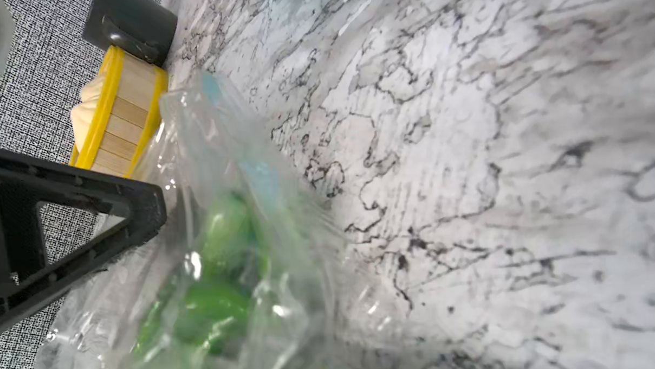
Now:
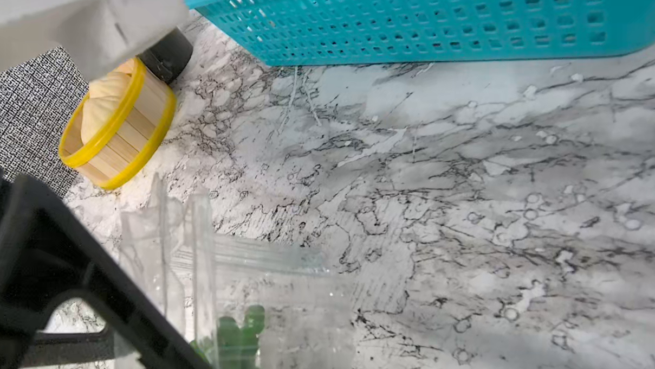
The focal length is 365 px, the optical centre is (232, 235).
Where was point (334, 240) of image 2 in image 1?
[351, 137]
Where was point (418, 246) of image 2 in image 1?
[497, 75]
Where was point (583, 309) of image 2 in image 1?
out of view
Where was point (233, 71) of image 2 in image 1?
[212, 11]
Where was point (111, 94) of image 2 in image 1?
[96, 94]
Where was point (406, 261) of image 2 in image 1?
[479, 112]
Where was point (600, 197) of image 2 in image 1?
out of view
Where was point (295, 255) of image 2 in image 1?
[302, 185]
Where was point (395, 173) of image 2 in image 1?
out of view
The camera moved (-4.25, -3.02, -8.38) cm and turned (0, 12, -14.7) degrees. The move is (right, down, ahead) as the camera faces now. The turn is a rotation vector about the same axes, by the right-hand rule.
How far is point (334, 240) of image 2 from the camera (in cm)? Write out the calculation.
In image 1: (351, 137)
Lens distortion: small, but non-square pixels can throw off triangulation
Depth ~ 24.0 cm
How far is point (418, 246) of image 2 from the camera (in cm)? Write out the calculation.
In image 1: (497, 75)
Lens distortion: small, but non-square pixels can throw off triangulation
Depth ~ 20.2 cm
